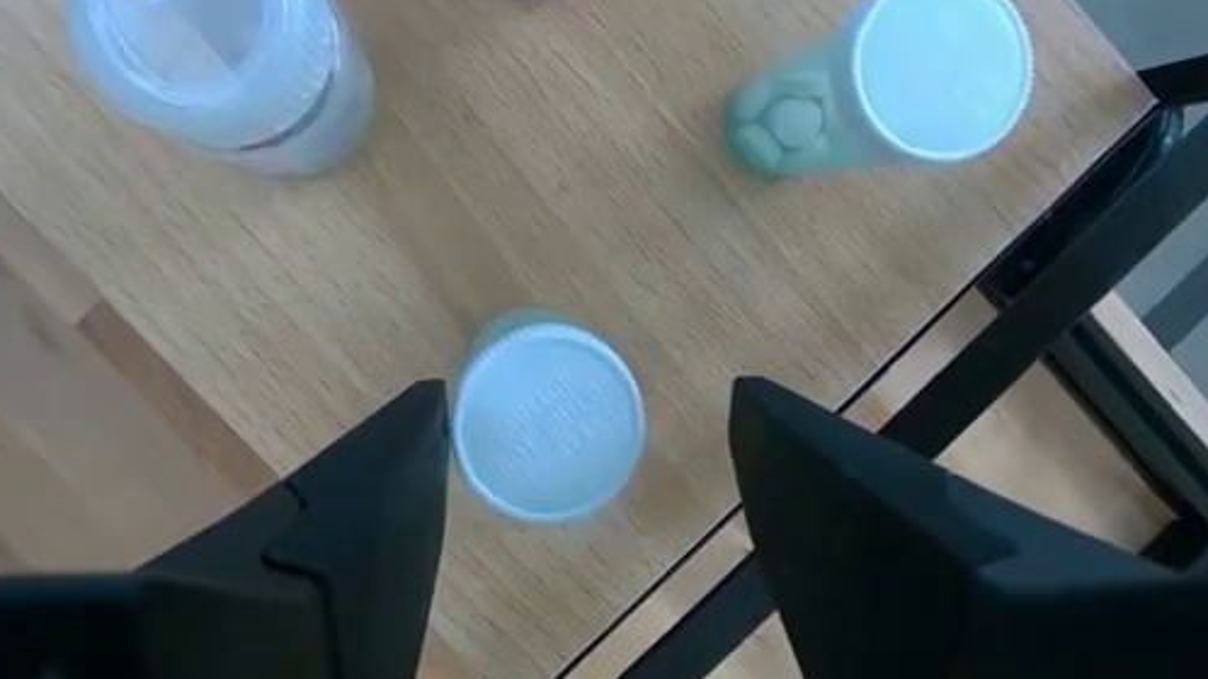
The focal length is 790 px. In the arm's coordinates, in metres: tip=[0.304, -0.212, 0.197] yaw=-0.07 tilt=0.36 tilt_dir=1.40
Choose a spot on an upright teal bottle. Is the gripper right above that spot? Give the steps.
Upright teal bottle: pixel (551, 423)
Spot straight below the gripper: (602, 410)
Offset right in the image ≈ -0.007 m
Offset up in the image ≈ 0.000 m
Image right, in the arm's axes = (cos(yaw), sin(yaw)) = (cos(-0.07), sin(-0.07)) = (0.998, -0.070)
Image up, in the arm's axes = (-sin(yaw), cos(yaw)) = (0.070, 0.998)
Move = offset right × image right + offset up × image up = -0.007 × (0.998, -0.070) + 0.000 × (0.070, 0.998) = (-0.007, 0.000) m
Goal = tip + move = (0.304, -0.212) + (-0.007, 0.000) = (0.297, -0.212) m
Distance to move = √((-0.007)² + 0.000²) = 0.007 m
Lined up (within 0.02 m)? 0.007 < 0.02, so yes
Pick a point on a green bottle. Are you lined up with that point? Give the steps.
Green bottle: pixel (901, 73)
Spot straight below the gripper: (602, 410)
Offset right in the image ≈ 0.040 m
Offset up in the image ≈ 0.046 m
Image right, in the arm's axes = (cos(yaw), sin(yaw)) = (cos(-0.07), sin(-0.07)) = (0.998, -0.070)
Image up, in the arm's axes = (-sin(yaw), cos(yaw)) = (0.070, 0.998)
Move = offset right × image right + offset up × image up = 0.040 × (0.998, -0.070) + 0.046 × (0.070, 0.998) = (0.043, 0.043) m
Goal = tip + move = (0.304, -0.212) + (0.043, 0.043) = (0.347, -0.169) m
Distance to move = √(0.043² + 0.043²) = 0.061 m
Lined up (within 0.02 m)? 0.061 ≥ 0.02, so no
